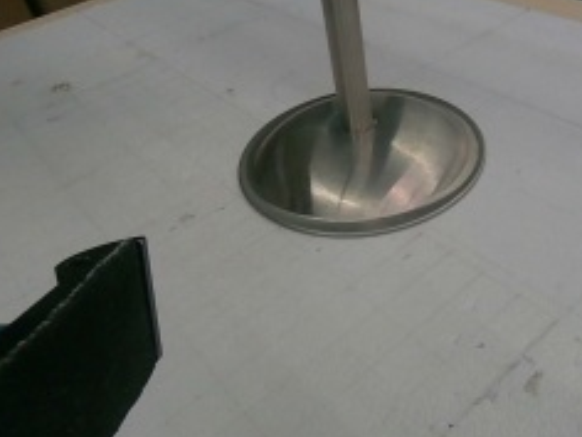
- Which sits further from the lens, point (376, 299) or the stand @ (366, 161)?
- The stand @ (366, 161) is further away.
- Tell me the distance between the camera and point (20, 58). Give it in cm.
- Point (20, 58) sits about 54.1 cm away.
- How far does the camera sit from point (112, 376)? Give it in cm.
- The camera is 8.0 cm from point (112, 376).
- Taking point (193, 359) as the reference, how far behind it is point (1, 159) in depth? Give it in cm.
- Around 17.0 cm deeper.
- Who is nearer to the camera, point (326, 282) or point (117, 191)?
- That would be point (326, 282).
